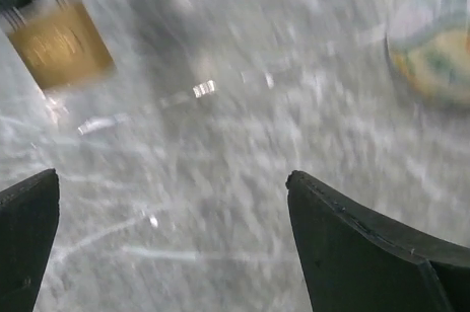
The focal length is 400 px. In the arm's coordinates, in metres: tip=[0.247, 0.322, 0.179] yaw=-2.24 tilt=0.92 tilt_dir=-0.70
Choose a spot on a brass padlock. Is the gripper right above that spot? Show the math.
Brass padlock: at (61, 47)
Spot straight below the gripper: (173, 163)
Offset right in the picture ≈ -0.043 m
Offset up in the picture ≈ 0.051 m
Picture right, in the arm's axes = (cos(yaw), sin(yaw)) = (cos(-2.24), sin(-2.24)) = (-0.620, -0.784)
Picture up, in the arm's axes = (-sin(yaw), cos(yaw)) = (0.784, -0.620)
Move = offset right × picture right + offset up × picture up = -0.043 × (-0.620, -0.784) + 0.051 × (0.784, -0.620) = (0.067, 0.002) m
Goal = tip + move = (0.247, 0.322) + (0.067, 0.002) = (0.314, 0.324) m
Distance to move = √(0.067² + 0.002²) = 0.067 m
Lined up (within 0.02 m)? 0.067 ≥ 0.02, so no
